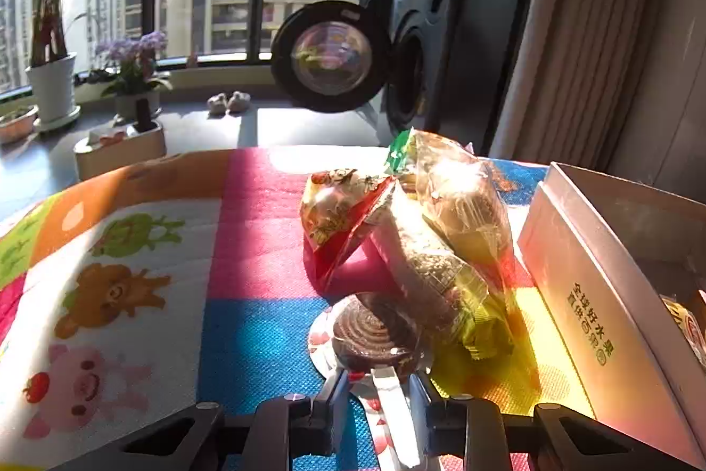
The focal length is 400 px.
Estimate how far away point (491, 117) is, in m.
0.83
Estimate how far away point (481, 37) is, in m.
0.84
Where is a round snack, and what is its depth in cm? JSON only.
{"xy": [374, 334], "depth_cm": 17.6}
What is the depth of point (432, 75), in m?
1.12
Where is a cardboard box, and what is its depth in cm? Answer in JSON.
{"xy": [601, 243], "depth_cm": 18.0}
